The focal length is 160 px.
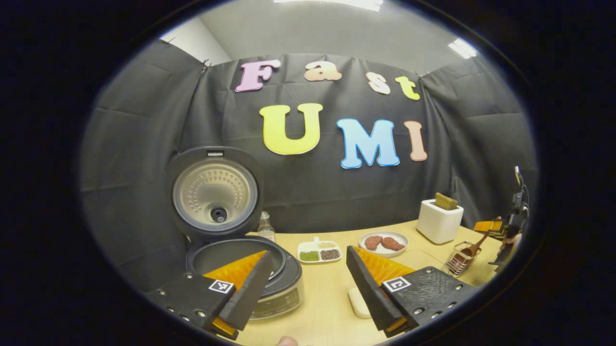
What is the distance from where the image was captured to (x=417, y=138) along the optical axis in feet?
2.86

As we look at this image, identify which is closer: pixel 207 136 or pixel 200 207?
pixel 200 207

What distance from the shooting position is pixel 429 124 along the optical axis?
33.77 inches

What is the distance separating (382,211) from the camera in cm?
89.5

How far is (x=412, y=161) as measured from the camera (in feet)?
2.91

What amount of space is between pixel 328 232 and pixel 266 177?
49.6 centimetres

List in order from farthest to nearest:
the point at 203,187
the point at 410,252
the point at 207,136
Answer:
1. the point at 207,136
2. the point at 410,252
3. the point at 203,187

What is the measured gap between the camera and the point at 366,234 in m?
0.66

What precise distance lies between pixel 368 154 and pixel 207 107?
1.13 m

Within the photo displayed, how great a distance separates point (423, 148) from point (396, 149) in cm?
25.6

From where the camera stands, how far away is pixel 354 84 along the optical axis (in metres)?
0.87

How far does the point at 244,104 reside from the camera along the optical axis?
841 mm

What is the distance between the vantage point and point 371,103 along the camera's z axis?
872 millimetres

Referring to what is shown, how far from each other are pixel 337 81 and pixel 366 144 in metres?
0.55

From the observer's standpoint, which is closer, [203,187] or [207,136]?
[203,187]

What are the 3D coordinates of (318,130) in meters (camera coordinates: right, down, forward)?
(0.065, -0.297, 0.872)

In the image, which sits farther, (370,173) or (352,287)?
(370,173)

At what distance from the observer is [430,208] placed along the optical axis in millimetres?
546

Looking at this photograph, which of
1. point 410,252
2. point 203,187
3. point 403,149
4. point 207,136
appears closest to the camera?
point 203,187

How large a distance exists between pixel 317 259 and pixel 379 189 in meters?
0.63

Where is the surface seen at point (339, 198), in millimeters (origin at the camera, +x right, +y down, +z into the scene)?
(188, 157, 876)

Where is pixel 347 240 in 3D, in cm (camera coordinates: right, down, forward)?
(19.7, 36.5, 67.0)

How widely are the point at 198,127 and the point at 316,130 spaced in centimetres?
76.5
